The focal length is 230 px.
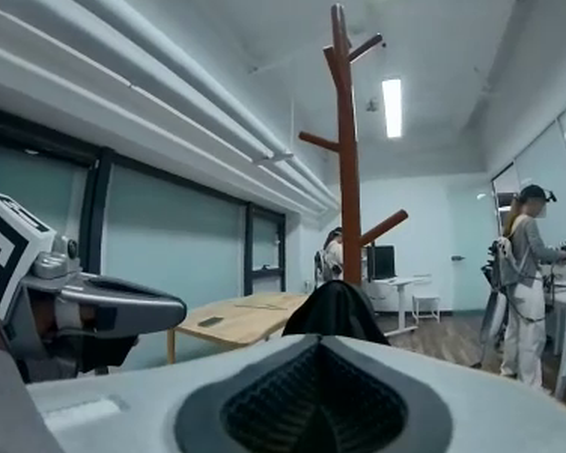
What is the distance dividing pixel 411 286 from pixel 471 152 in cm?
289.2

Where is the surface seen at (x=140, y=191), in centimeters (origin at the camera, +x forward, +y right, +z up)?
(173.5, -116.3, 27.8)

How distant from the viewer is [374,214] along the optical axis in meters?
4.178

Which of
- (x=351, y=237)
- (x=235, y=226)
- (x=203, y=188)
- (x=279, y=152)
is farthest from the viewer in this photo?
(x=235, y=226)

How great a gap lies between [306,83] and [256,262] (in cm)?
260.8

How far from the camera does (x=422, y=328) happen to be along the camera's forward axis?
2924 mm

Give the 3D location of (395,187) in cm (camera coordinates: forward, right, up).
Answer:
(405.0, 216.4, 77.4)

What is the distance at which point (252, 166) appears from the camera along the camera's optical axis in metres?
2.431

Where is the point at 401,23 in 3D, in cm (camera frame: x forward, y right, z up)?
(175.7, 119.2, 221.7)

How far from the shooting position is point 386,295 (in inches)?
150.04

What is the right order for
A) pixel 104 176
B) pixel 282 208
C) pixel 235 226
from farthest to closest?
pixel 282 208
pixel 235 226
pixel 104 176

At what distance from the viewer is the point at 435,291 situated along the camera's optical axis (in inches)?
134.34

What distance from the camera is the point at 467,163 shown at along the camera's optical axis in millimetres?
3426

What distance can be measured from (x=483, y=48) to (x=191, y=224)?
398.5 centimetres

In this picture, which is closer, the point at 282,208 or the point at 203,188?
the point at 203,188

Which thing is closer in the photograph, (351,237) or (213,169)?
(351,237)

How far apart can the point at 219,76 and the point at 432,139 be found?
4.051 m

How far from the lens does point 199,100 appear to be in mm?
1367

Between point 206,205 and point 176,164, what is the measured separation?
26.69 inches

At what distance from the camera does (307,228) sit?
13.110 ft

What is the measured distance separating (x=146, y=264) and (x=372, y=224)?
373.5 centimetres

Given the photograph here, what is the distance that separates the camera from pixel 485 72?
2.059 meters
